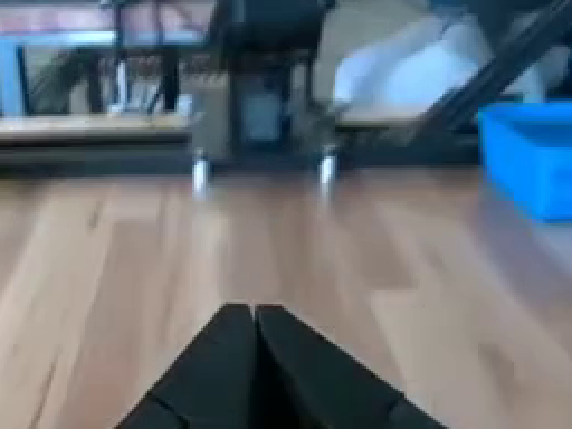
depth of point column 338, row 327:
41.4 cm
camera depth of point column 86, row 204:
56.3 cm
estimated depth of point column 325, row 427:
6.9 cm
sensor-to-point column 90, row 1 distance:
161.1 cm
